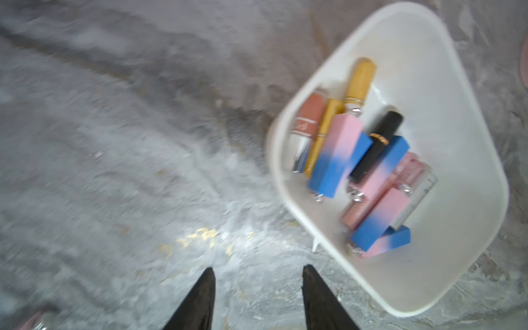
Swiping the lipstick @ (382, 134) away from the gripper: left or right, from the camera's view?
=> right
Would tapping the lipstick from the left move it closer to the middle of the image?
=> no
